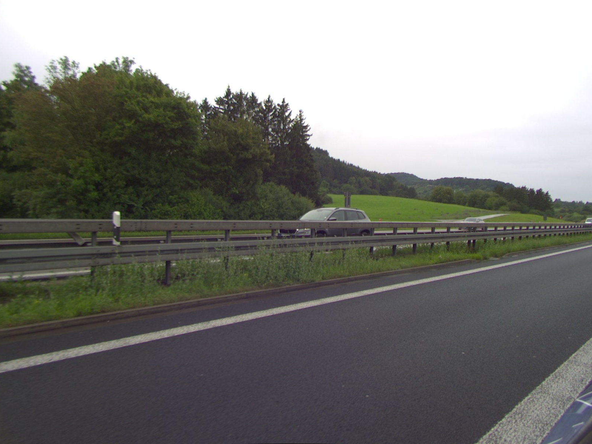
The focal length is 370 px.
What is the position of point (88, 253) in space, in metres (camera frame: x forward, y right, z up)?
(5.95, -3.37, -0.49)

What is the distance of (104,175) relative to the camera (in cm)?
2157

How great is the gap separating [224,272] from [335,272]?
289cm

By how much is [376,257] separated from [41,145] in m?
22.2

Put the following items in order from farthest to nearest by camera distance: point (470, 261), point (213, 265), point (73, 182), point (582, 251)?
1. point (73, 182)
2. point (582, 251)
3. point (470, 261)
4. point (213, 265)

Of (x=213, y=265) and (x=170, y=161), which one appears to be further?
(x=170, y=161)

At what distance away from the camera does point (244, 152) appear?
2695cm

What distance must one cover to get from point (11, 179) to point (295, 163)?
128 feet

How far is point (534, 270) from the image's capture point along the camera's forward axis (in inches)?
431

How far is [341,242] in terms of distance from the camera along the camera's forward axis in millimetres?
9161

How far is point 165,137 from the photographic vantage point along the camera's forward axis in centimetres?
2667

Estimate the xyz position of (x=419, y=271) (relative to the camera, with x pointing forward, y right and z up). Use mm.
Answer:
(10752, 3579, -1396)

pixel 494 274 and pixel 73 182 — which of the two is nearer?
pixel 494 274

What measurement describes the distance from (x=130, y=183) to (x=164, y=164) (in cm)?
250

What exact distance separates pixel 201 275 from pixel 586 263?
526 inches

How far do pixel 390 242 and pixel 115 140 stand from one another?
18.2 meters

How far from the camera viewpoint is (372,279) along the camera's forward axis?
30.1ft

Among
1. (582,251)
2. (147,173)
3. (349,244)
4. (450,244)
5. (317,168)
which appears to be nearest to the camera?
(349,244)

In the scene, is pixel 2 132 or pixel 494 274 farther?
pixel 2 132

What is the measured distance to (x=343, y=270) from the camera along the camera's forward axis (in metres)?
9.00

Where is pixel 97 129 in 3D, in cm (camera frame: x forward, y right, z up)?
(2079, -1134, 507)

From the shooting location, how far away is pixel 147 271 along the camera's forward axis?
23.9 ft

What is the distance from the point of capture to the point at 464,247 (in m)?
16.3
